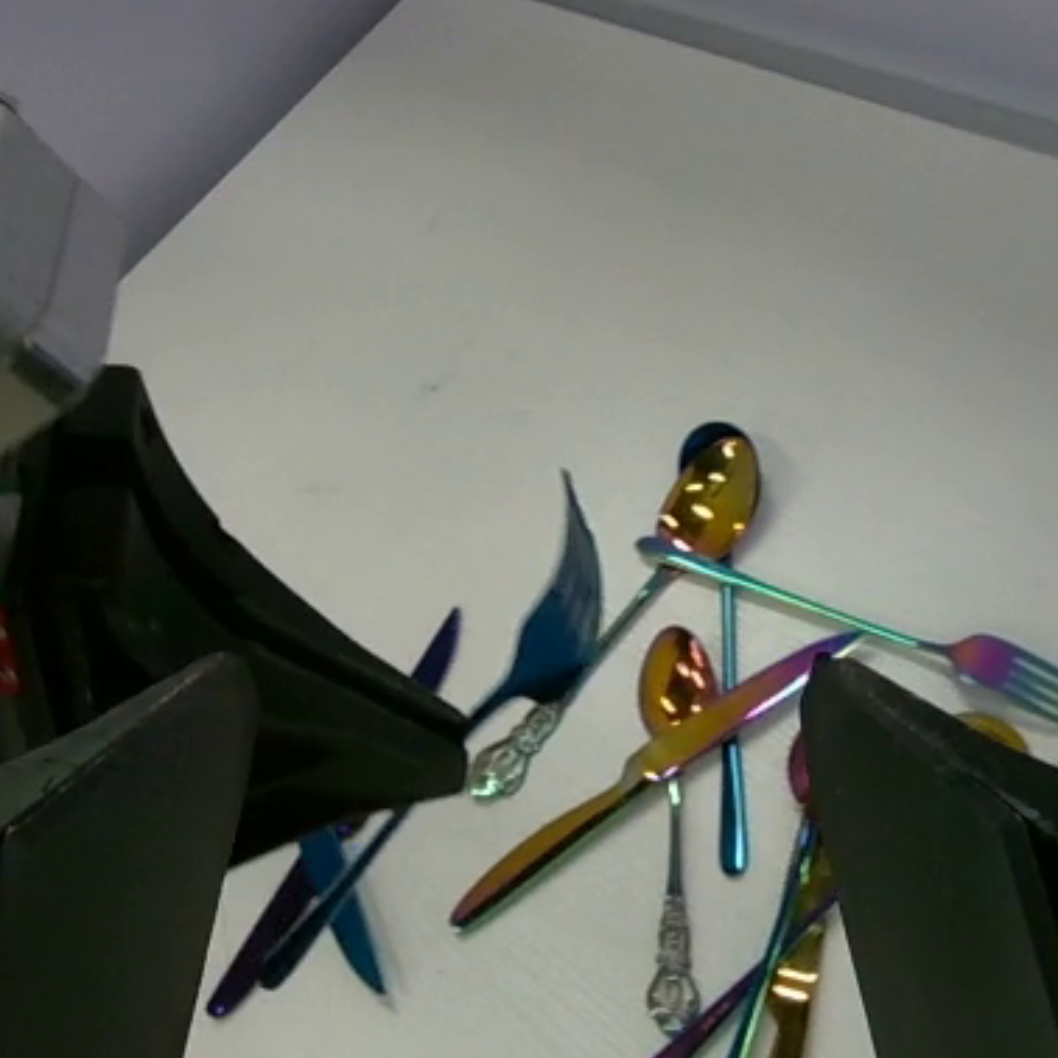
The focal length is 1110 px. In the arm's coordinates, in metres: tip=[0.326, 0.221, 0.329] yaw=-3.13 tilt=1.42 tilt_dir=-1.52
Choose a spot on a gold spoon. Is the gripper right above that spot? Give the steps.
Gold spoon: at (709, 508)
Where the gripper would land: (795, 1012)
Gap right in the picture: about -0.010 m
Gap up in the picture: about 0.212 m
Picture right, in the arm's axes = (cos(yaw), sin(yaw)) = (cos(-3.13), sin(-3.13)) = (-1.000, -0.012)
Picture up, in the arm's axes = (-sin(yaw), cos(yaw)) = (0.012, -1.000)
Move = gap right * picture right + gap up * picture up = -0.010 * (-1.000, -0.012) + 0.212 * (0.012, -1.000) = (0.013, -0.212) m
Goal = tip + move = (0.326, 0.221) + (0.013, -0.212) = (0.339, 0.009) m
Distance to move = sqrt(0.013^2 + (-0.212)^2) = 0.212 m
Lined up (within 0.02 m)? 0.212 >= 0.02, so no
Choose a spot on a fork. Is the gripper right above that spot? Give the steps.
Fork: at (983, 656)
Where the gripper would land: (795, 1012)
Gap right in the picture: about 0.092 m
Gap up in the picture: about 0.128 m
Picture right, in the arm's axes = (cos(yaw), sin(yaw)) = (cos(-3.13), sin(-3.13)) = (-1.000, -0.012)
Picture up, in the arm's axes = (-sin(yaw), cos(yaw)) = (0.012, -1.000)
Move = gap right * picture right + gap up * picture up = 0.092 * (-1.000, -0.012) + 0.128 * (0.012, -1.000) = (-0.090, -0.129) m
Goal = tip + move = (0.326, 0.221) + (-0.090, -0.129) = (0.236, 0.092) m
Distance to move = sqrt((-0.090)^2 + (-0.129)^2) = 0.157 m
Lined up (within 0.02 m)? 0.157 >= 0.02, so no
